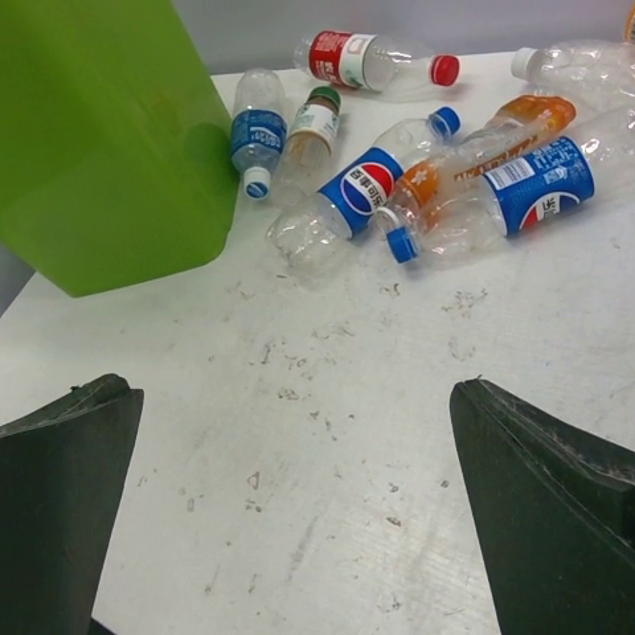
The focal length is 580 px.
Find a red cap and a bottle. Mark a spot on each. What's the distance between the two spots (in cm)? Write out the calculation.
Red cap: at (446, 62), depth: about 62.0 cm
Bottle: at (384, 65), depth: about 66.7 cm
Difference in the image plane: about 6.3 cm
Depth difference = 66.7 - 62.0 = 4.7 cm
Distance = sqrt(difference in the image plane^2 + depth difference^2) = sqrt(6.3^2 + 4.7^2) = 7.9 cm
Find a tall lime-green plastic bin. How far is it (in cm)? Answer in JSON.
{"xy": [37, 102], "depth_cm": 47.3}
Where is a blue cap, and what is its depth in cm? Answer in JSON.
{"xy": [400, 241], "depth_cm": 50.1}
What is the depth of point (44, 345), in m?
0.680
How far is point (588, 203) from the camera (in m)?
0.497
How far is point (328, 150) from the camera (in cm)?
64.2
